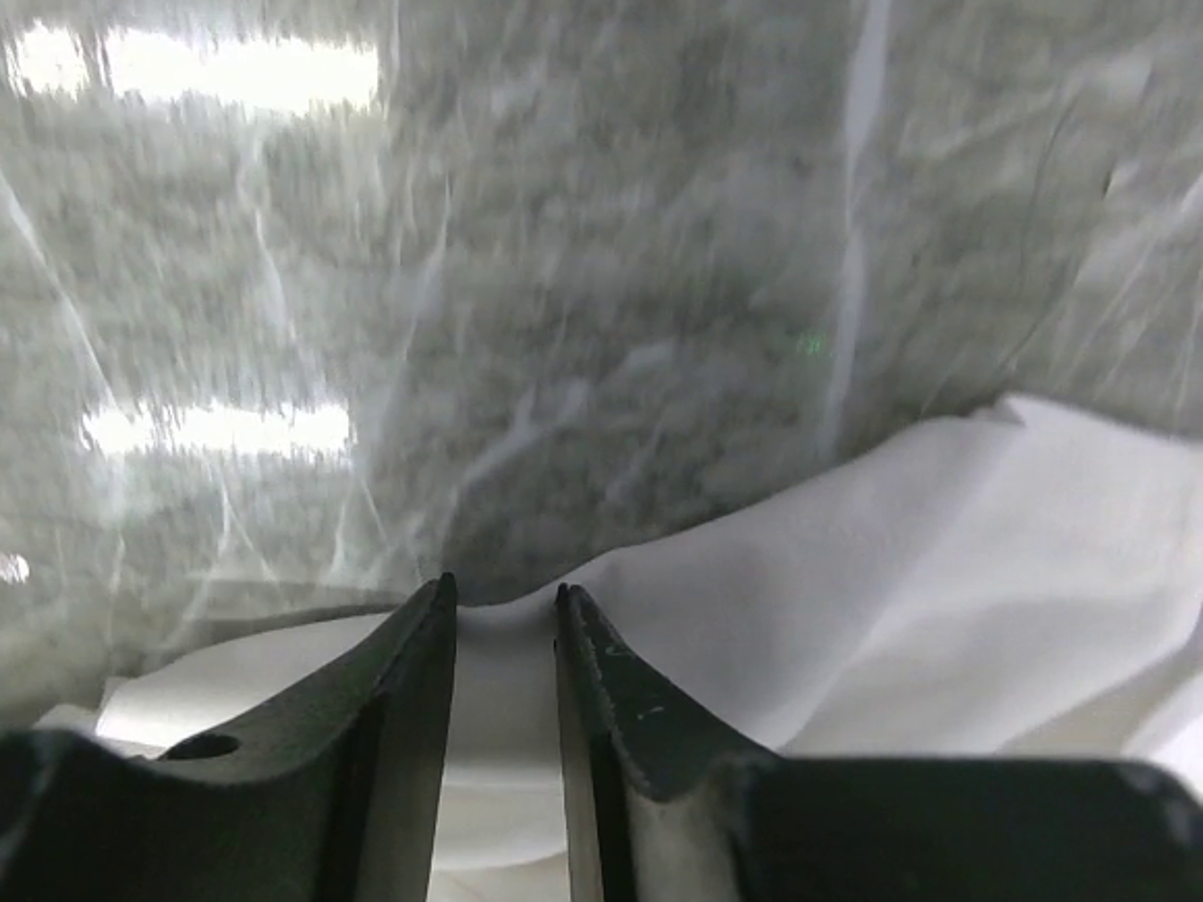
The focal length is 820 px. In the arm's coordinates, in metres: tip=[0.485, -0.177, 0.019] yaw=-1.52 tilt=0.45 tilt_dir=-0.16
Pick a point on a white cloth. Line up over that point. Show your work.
White cloth: at (984, 589)
Spot straight below the gripper: (503, 588)
Error right in the picture: about 0.094 m
Error up in the picture: about -0.003 m
Picture right, in the arm's axes = (cos(yaw), sin(yaw)) = (cos(-1.52), sin(-1.52)) = (0.051, -0.999)
Picture up, in the arm's axes = (-sin(yaw), cos(yaw)) = (0.999, 0.051)
Move = error right * picture right + error up * picture up = 0.094 * (0.051, -0.999) + (-0.003) * (0.999, 0.051) = (0.002, -0.094) m
Target = tip + move = (0.485, -0.177) + (0.002, -0.094) = (0.487, -0.271) m
Length of the move = sqrt(0.002^2 + (-0.094)^2) = 0.094 m
Lined up to begin with (within 0.02 m)? 0.094 >= 0.02, so no
